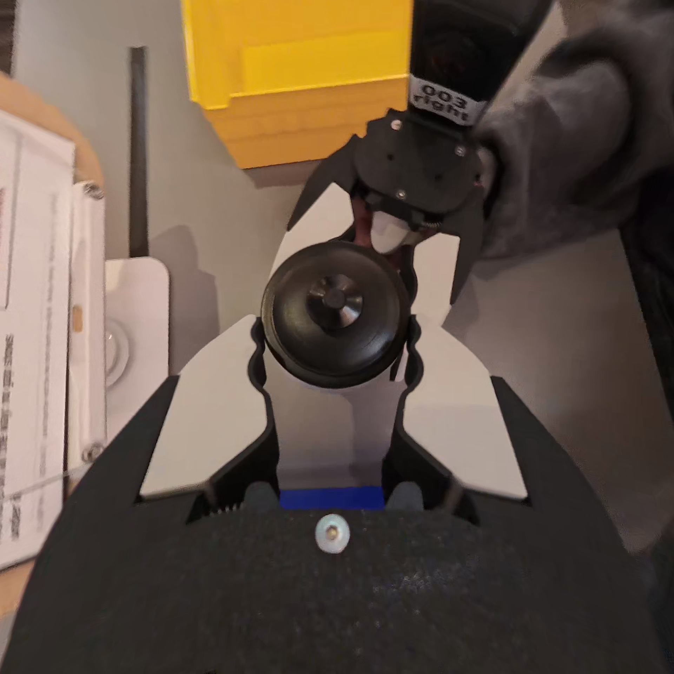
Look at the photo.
What's the depth of the point at (578, 287) in this frame? A rough figure will do. Tell me briefly.
Somewhere near 13 inches.
Say how far the point at (362, 416) is from the point at (373, 673). A rough figure will do. Tell me briefly.
About 11 inches apart.
Compute the norm of the vector from the point at (658, 48) to the point at (550, 239). A rough figure will do. Tell me briefly.
About 7 inches.
Out of the point at (373, 673) and the point at (658, 48), which is closer in? Tell me briefly.
Going with the point at (373, 673).
